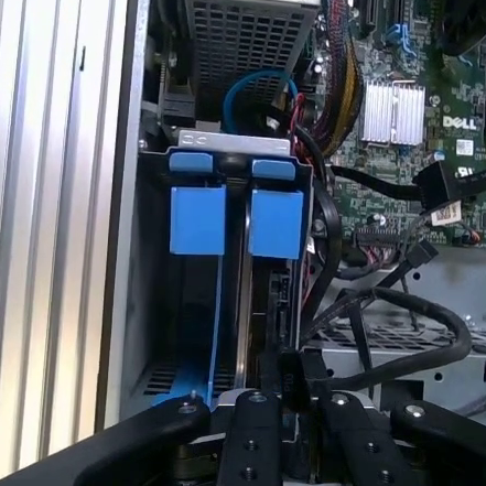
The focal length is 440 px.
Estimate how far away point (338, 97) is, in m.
0.24
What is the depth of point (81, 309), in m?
0.31
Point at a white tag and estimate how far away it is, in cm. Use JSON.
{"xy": [445, 218], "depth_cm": 31.1}
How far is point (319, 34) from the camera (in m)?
0.30
